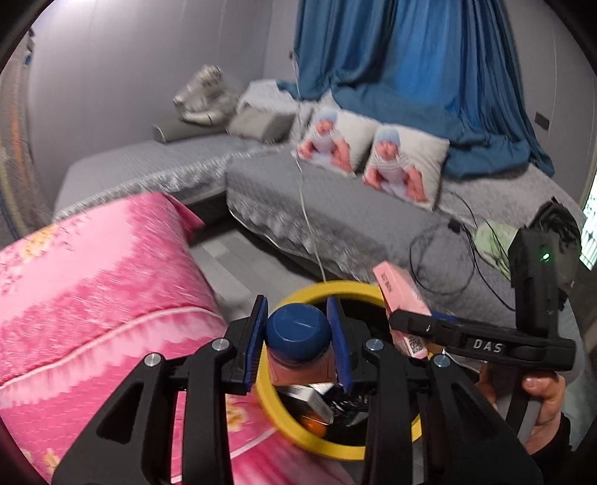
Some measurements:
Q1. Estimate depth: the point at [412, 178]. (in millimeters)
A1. 948 mm.

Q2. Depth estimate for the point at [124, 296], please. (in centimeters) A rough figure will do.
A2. 23 cm.

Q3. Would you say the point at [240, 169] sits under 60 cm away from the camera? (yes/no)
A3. No.

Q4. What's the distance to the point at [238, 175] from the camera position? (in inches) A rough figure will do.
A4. 41 in.

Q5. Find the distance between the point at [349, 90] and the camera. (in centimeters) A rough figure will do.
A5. 121 cm.

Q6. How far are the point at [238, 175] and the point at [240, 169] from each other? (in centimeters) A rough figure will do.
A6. 3 cm.

